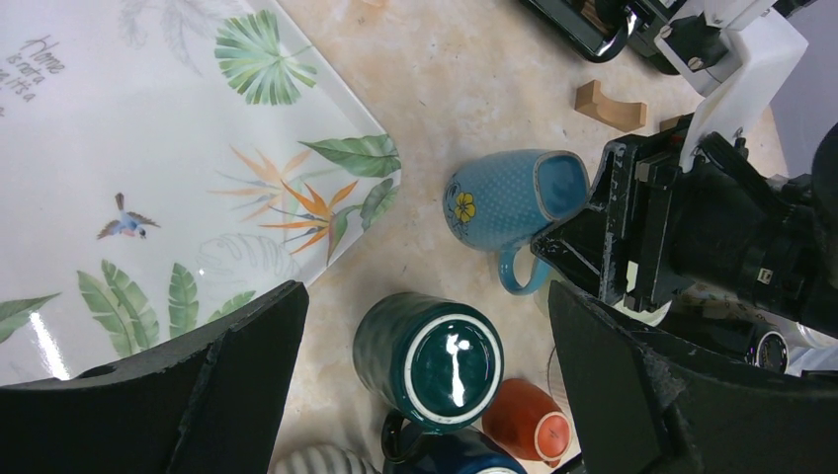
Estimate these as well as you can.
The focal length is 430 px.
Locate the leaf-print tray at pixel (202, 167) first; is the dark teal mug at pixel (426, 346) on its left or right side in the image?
Right.
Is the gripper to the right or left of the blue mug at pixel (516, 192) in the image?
Left.
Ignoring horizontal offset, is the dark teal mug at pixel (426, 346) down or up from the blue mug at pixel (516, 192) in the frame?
Down.
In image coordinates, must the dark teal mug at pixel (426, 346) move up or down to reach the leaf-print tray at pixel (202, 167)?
Up.
